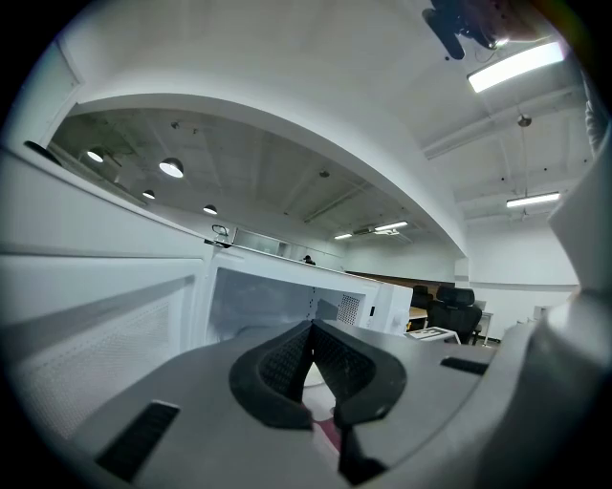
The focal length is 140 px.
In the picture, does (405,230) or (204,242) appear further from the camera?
(405,230)

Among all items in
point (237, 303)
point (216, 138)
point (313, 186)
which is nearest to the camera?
point (237, 303)

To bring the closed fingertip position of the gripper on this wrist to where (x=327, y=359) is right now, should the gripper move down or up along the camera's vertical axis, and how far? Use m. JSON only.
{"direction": "down", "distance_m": 0.023}

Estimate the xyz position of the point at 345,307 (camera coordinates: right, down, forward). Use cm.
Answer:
(9.0, 14.6, 32.6)

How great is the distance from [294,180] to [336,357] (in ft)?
11.41

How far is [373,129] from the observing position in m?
1.43

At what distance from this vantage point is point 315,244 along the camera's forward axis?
5159 mm

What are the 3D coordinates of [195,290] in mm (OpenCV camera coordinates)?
(-115, 46, 122)

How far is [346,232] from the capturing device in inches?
198.01

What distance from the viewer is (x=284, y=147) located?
90.70 inches

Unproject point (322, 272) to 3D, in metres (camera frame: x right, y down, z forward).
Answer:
(0.024, 0.043, 0.233)

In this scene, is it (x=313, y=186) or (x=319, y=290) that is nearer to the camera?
(x=319, y=290)

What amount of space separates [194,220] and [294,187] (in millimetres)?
3427

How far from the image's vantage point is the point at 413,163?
68.13 inches

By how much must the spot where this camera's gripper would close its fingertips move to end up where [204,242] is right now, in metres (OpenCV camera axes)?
(-0.111, -0.058, 0.015)

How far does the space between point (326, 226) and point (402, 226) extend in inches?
96.95

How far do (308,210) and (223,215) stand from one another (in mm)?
2762

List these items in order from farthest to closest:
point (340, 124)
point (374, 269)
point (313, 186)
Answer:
point (374, 269)
point (313, 186)
point (340, 124)

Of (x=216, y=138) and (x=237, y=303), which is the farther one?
(x=216, y=138)

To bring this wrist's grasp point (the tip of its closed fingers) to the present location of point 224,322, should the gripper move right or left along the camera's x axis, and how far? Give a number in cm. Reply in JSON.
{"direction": "left", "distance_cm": 23.7}

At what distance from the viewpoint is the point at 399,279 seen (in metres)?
3.99

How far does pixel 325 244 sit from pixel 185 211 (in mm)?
4949

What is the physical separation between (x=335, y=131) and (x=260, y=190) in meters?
3.04

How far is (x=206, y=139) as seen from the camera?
7.132ft

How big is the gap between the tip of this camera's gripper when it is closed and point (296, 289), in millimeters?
383

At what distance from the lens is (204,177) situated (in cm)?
337.6

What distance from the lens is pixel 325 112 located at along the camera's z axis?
1169 mm
